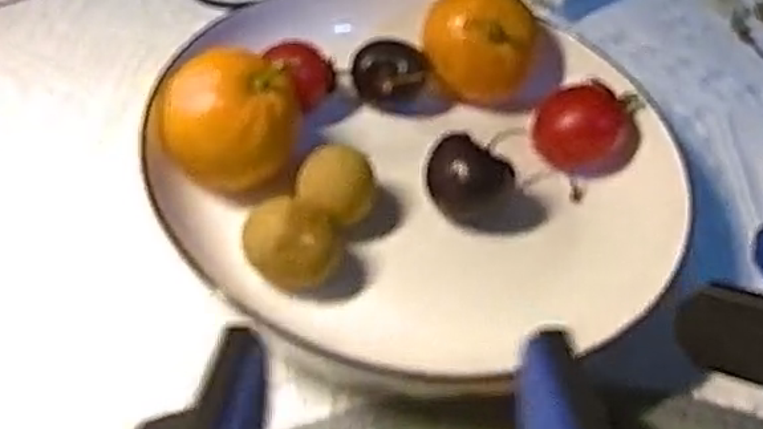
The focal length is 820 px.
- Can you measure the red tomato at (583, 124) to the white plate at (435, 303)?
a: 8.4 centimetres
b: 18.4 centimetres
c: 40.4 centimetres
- a
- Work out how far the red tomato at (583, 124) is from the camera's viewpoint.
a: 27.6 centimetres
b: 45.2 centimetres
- a
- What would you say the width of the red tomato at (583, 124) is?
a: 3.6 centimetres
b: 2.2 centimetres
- a
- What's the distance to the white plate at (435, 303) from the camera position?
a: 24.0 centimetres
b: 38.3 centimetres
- a
